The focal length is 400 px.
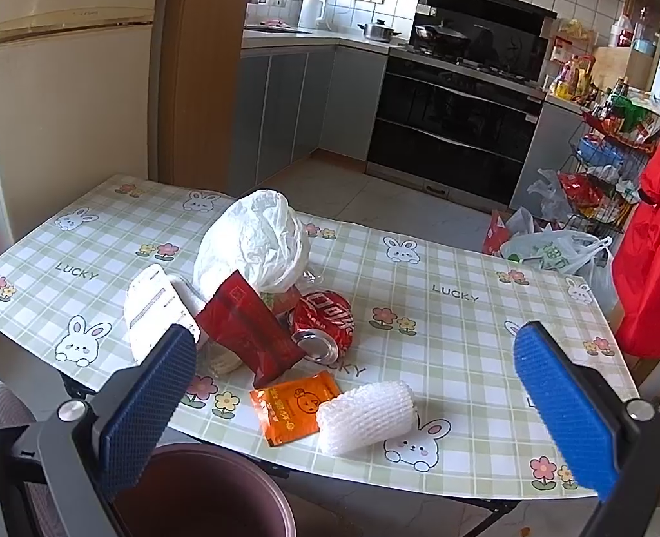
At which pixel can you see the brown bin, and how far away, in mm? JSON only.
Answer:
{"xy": [208, 527], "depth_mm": 569}

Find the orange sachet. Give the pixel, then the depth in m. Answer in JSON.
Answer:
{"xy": [292, 408], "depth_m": 0.480}

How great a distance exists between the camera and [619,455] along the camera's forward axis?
0.063 meters

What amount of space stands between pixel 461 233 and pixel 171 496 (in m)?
1.820

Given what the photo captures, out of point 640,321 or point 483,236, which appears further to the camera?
point 483,236

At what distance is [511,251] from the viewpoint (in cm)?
149.9

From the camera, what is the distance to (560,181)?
1.597 meters

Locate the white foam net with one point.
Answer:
(366, 415)

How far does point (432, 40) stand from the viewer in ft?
6.525

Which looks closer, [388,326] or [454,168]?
[388,326]

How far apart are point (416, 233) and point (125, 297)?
5.129 ft

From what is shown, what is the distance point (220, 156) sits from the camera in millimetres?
1310

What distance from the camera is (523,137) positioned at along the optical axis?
6.389ft

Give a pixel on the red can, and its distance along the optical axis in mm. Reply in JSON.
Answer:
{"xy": [324, 325], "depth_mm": 578}

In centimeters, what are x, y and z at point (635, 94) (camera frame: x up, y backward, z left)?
(69.4, -118.6, -129.1)

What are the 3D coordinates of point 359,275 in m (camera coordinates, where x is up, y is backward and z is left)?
(-0.013, -0.747, -0.055)

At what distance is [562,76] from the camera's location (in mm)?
1717

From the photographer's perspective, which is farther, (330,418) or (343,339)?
(343,339)

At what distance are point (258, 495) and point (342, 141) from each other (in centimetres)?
219.2

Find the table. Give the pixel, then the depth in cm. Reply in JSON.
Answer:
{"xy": [485, 353], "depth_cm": 61.4}

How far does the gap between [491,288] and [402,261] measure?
0.639 ft

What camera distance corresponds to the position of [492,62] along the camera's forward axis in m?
2.133
